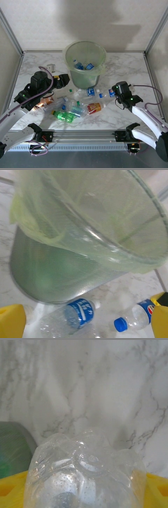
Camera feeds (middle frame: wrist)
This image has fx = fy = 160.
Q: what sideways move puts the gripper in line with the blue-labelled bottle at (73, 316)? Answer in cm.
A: Left by 3.5 centimeters.
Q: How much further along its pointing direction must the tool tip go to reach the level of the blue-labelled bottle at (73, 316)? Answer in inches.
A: Approx. 7.2 inches.
